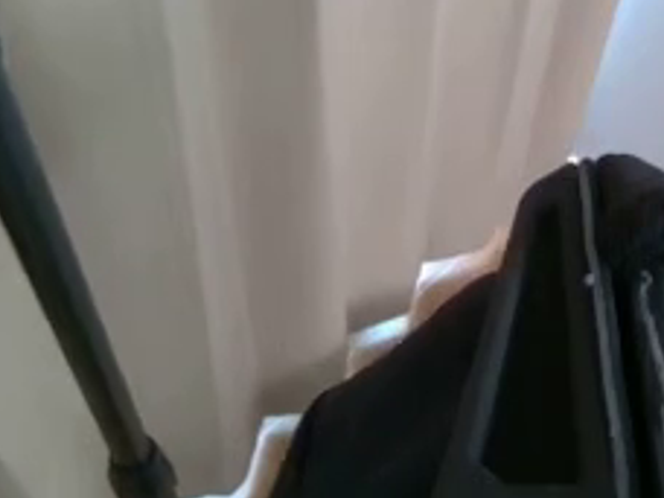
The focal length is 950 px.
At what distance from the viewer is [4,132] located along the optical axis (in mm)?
326

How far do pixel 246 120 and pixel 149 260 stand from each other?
0.153 m

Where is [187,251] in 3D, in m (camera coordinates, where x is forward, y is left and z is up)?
(0.914, 0.126, -0.002)

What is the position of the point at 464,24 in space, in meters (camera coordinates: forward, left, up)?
(1.068, -0.150, 0.255)

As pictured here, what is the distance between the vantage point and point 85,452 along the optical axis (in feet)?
3.602

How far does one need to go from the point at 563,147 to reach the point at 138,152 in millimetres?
957

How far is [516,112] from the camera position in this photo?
4.470 feet

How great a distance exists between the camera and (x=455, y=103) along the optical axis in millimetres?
1189

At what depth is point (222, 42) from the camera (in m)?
0.815

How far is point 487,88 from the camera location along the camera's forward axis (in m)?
1.232

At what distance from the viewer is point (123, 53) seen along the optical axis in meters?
0.718

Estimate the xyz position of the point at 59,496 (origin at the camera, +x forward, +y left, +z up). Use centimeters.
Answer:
(105.4, 27.0, -25.4)

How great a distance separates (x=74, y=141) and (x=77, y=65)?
0.246ft

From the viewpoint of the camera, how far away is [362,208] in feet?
3.844

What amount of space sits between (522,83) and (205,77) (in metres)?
0.623

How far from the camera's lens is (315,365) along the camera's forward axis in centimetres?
136.8
